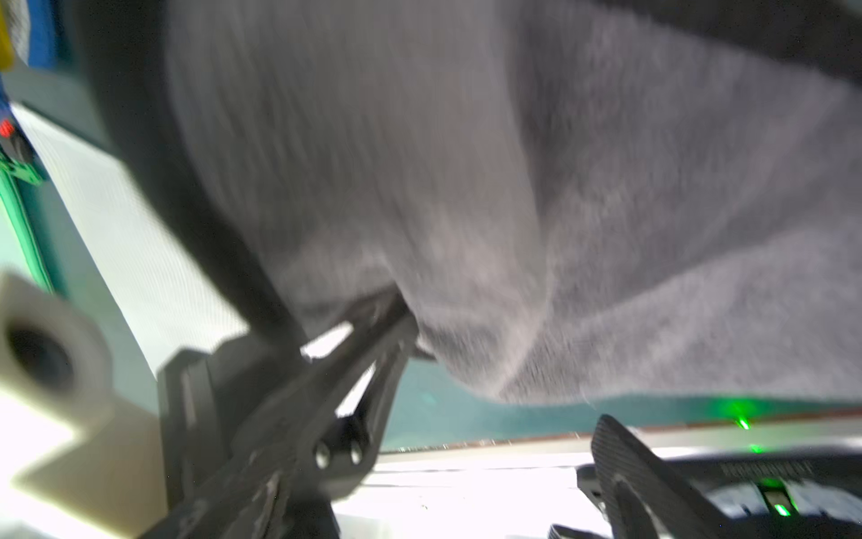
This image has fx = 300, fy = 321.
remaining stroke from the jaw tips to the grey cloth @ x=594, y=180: 4 centimetres
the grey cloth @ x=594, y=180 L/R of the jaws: Right
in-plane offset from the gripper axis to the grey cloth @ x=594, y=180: Right by 5 centimetres and up by 7 centimetres
